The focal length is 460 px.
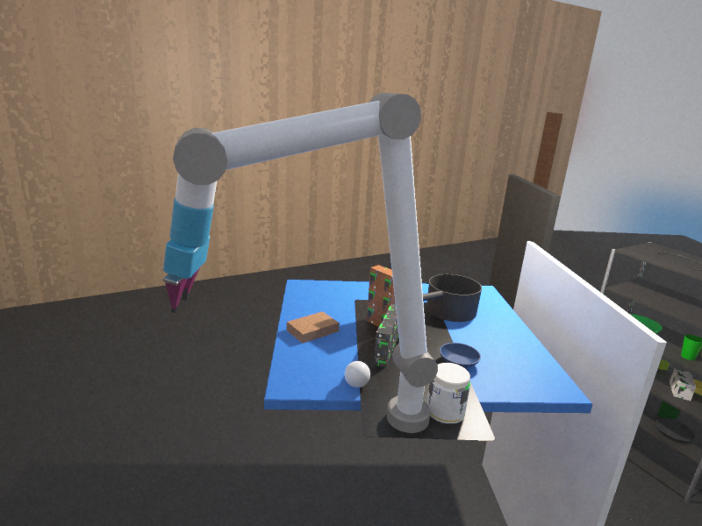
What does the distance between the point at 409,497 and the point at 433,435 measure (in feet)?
3.632

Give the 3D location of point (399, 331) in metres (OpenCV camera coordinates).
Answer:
(0.097, 0.137, 0.922)

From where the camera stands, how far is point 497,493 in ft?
6.287

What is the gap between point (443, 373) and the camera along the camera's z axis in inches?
39.58

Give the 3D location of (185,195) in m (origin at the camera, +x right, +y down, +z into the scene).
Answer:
(-0.235, -0.095, 0.657)

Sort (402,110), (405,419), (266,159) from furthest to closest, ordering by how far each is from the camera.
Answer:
(405,419) → (402,110) → (266,159)

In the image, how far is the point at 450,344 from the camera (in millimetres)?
1280

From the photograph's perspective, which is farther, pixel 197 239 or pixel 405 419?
pixel 405 419

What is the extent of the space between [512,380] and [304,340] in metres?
0.558

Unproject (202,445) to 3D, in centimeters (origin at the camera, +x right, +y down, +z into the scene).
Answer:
(-67.5, 83.1, 210.5)

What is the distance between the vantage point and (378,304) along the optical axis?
1383mm

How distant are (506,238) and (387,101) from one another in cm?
209.5

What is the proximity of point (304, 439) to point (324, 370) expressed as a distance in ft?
3.796

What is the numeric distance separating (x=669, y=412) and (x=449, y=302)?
57.63 inches

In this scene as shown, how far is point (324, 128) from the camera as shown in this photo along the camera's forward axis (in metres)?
0.694

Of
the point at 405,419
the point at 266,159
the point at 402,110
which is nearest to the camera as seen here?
the point at 266,159

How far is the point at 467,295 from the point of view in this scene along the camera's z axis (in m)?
1.434

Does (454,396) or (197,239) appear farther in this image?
(454,396)

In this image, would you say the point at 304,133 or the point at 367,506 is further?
the point at 367,506

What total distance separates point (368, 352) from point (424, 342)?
1.191 feet

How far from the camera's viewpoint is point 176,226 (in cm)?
68.1

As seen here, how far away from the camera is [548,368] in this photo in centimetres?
124.4

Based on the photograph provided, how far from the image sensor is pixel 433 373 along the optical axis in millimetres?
939
